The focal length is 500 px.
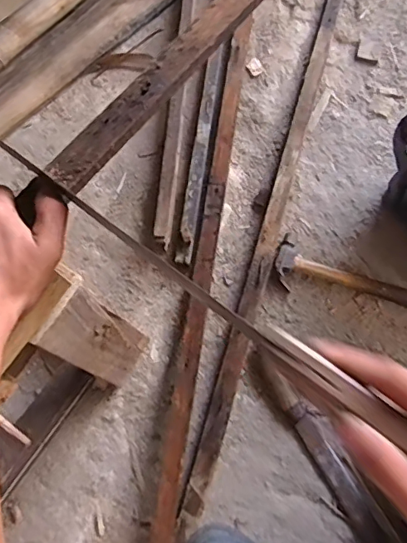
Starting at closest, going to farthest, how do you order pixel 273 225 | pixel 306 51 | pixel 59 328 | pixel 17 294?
pixel 17 294, pixel 59 328, pixel 273 225, pixel 306 51

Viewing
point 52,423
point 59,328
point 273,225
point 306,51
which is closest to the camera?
point 59,328

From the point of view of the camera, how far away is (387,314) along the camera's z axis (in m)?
0.830

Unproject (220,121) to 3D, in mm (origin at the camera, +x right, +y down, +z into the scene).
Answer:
(31, -268, 863)

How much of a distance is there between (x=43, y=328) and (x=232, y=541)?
0.438m

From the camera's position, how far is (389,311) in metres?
0.832

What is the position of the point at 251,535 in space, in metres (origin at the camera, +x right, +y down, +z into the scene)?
(0.066, 0.354, 0.750)

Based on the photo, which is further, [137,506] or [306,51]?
[306,51]

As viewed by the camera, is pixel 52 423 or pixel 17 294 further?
pixel 52 423

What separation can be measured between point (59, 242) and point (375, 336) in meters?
0.599

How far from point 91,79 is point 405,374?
82.2 centimetres

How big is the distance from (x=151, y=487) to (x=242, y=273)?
13.37 inches

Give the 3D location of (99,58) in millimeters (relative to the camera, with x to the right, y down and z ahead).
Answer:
(-200, -410, 916)

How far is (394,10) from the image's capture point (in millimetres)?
970

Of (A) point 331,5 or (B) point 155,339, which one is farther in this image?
(A) point 331,5

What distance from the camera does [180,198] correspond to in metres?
0.851

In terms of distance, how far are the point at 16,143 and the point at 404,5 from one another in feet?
2.718

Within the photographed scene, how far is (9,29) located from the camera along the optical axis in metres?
0.860

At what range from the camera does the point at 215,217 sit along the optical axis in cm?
81.8

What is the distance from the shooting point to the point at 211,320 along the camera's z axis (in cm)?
82.3

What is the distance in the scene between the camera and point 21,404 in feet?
2.486

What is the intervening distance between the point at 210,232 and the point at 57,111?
37.4 centimetres

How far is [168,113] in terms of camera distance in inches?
33.95
